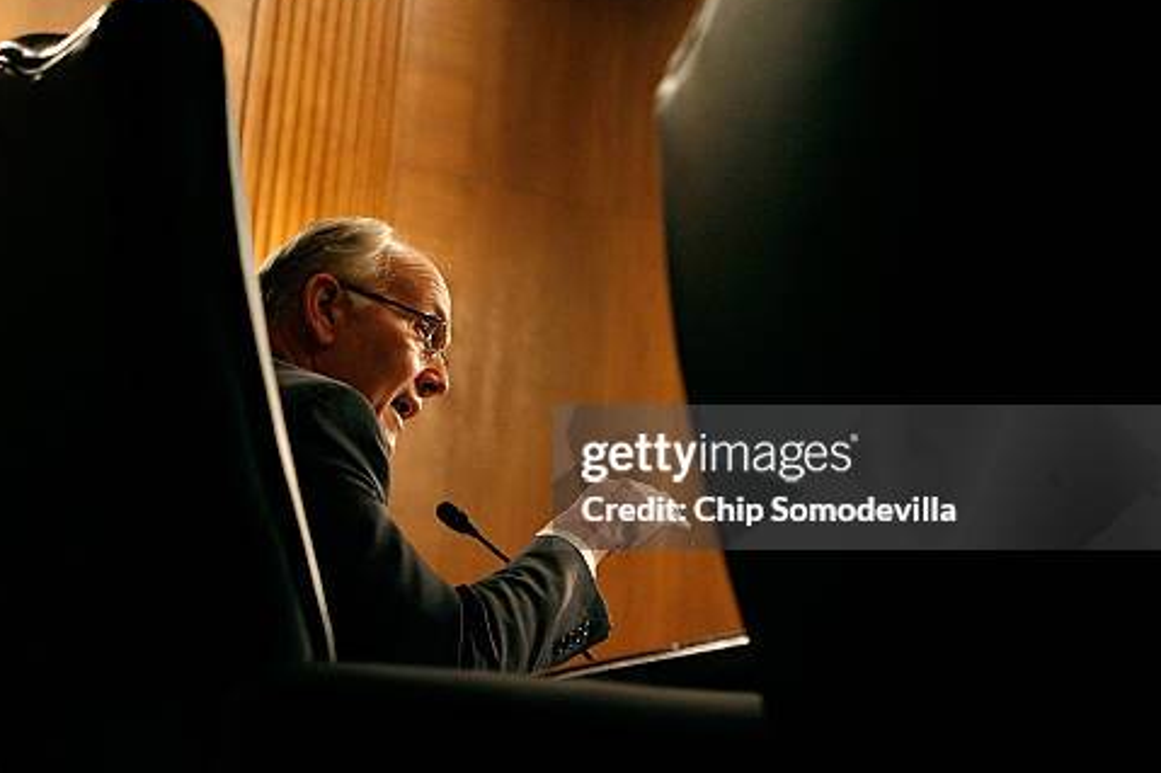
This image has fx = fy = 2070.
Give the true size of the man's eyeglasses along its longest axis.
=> 0.14 metres
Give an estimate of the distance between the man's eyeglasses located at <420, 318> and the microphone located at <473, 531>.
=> 0.26 metres
